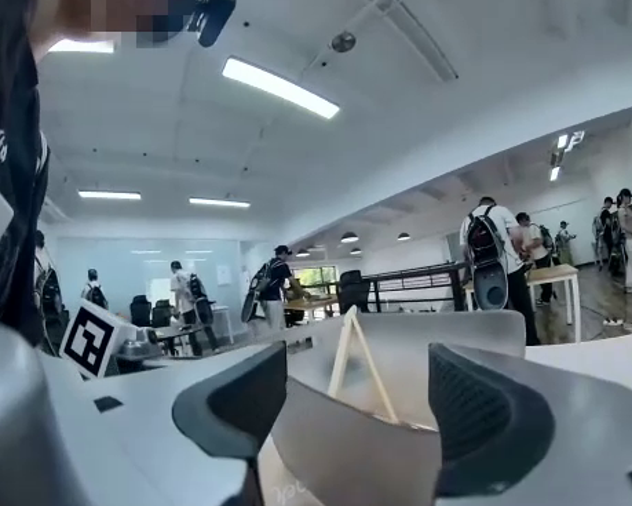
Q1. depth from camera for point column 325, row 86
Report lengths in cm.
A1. 272.4 cm

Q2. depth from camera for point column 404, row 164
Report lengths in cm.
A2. 300.9 cm

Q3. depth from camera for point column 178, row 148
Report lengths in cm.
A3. 388.9 cm

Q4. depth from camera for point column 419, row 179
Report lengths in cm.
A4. 280.9 cm

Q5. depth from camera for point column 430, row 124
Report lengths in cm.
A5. 253.5 cm

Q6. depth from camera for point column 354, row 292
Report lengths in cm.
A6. 279.7 cm

